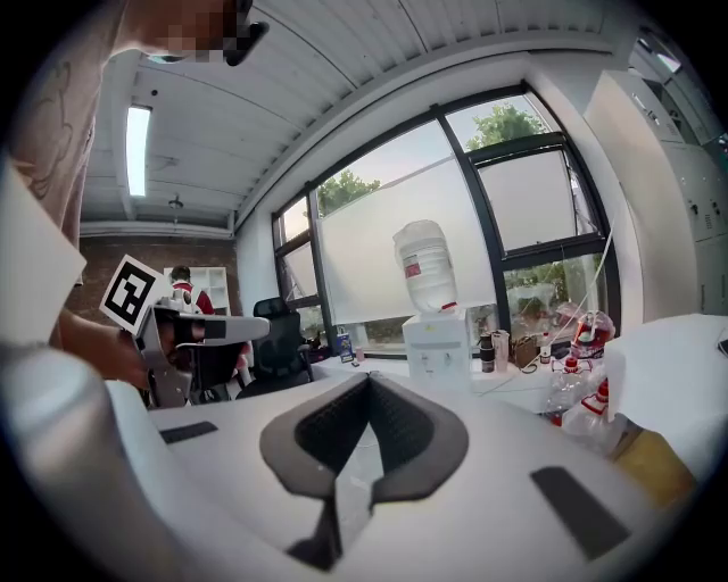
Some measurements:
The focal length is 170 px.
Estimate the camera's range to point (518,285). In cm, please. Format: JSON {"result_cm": 104.1}
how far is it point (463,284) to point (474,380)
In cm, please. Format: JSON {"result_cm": 66.8}
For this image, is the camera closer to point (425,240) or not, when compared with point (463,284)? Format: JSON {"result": true}
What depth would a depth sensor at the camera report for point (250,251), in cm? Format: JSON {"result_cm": 233.1}
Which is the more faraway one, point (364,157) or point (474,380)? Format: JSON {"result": "point (364,157)"}
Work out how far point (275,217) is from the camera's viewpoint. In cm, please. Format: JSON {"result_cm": 240.2}
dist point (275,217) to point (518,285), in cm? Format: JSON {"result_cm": 309.8}
